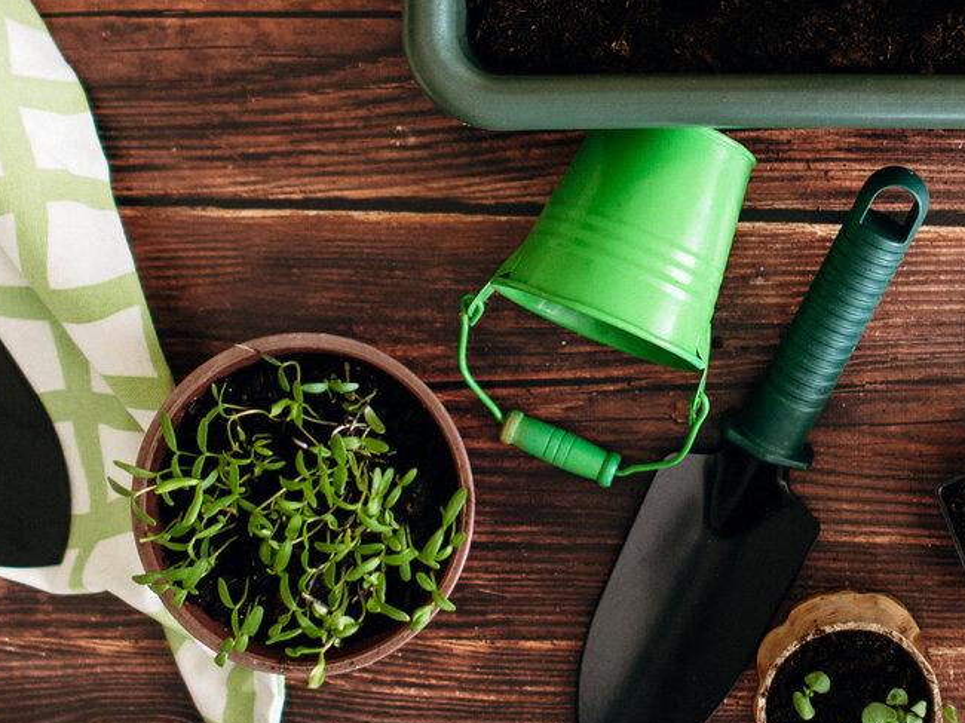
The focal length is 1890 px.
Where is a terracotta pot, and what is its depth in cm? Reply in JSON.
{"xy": [202, 386], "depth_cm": 64.9}
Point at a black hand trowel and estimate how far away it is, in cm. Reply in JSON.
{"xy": [728, 523], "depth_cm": 69.6}
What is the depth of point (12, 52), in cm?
69.0
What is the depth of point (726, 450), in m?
0.70
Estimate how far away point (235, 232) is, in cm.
70.9
